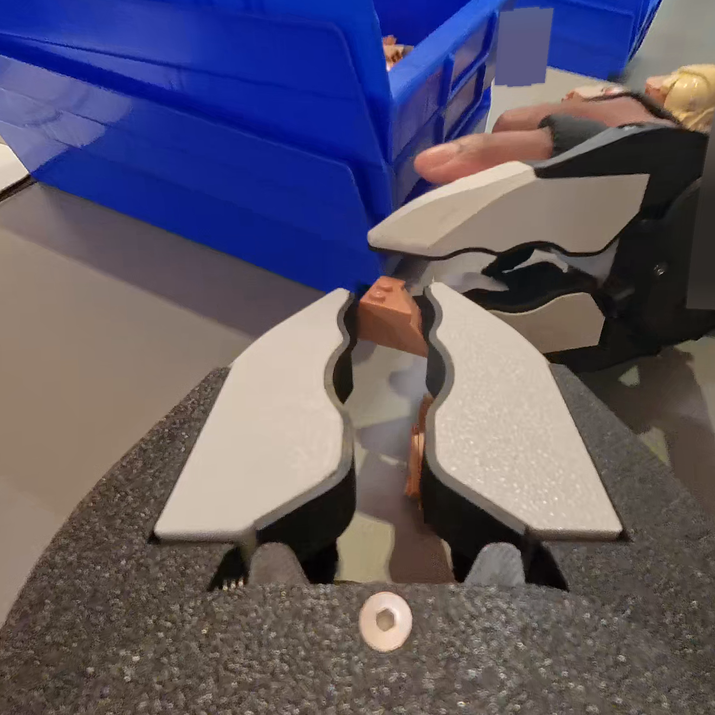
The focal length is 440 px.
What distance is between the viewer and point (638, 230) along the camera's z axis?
0.477ft

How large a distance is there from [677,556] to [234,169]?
0.727ft

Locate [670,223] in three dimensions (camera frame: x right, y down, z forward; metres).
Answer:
(0.108, -0.046, 0.138)

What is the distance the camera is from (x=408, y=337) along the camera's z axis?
0.413 feet

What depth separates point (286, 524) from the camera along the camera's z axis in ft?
0.228

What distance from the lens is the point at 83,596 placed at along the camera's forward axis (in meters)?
0.061

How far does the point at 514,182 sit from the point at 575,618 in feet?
0.384

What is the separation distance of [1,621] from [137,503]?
0.527ft

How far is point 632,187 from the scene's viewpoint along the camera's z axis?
5.21 inches

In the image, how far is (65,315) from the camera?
0.260 m

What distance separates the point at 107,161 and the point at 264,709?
0.298 m

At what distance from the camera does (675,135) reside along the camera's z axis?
0.124 meters

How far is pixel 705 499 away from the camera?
199 millimetres

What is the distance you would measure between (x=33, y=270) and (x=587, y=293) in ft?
1.013

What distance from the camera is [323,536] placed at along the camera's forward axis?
7.8 cm

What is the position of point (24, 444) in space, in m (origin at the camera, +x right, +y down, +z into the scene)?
(-0.150, 0.038, 0.217)

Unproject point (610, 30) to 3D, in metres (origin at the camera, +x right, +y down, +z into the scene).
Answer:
(0.363, -0.468, 0.558)

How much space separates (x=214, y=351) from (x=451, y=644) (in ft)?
0.715
